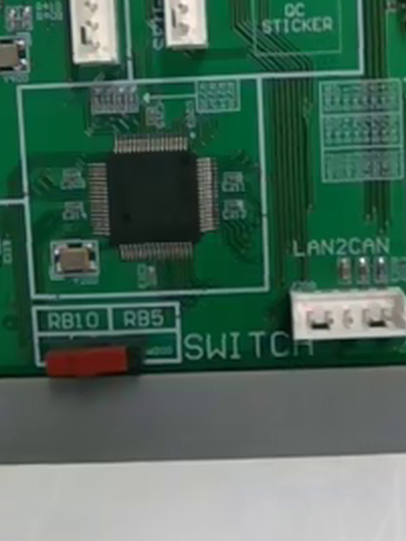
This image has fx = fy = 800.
Input: Checking: how far is the surface at 366,73 from my camera right now (centimeters)? Leave out the unit.
Output: 8.2
Input: How far does the surface at 253,380 lie from the point of view of this shot (centimeters)? Leave out the unit.
Output: 9.0
Input: Report the depth value at the surface at 93,362. Give it in centimeters. Leave out the unit.
Output: 8.5
Input: For this image, determine the depth of the surface at 382,87. Give it in centimeters. Leave out the unit.
Output: 8.2
Input: Can you tell how far the surface at 241,51 is from the camera (centimeters)? Leave out the unit.
Output: 8.2
Input: I'm wondering how far the surface at 241,51 is from the surface at 253,380. Give it in centimeters. Leave out the unit.
Output: 3.6
Input: What depth does the camera see the surface at 332,414 at (centimeters)? Leave out the unit.
Output: 9.1
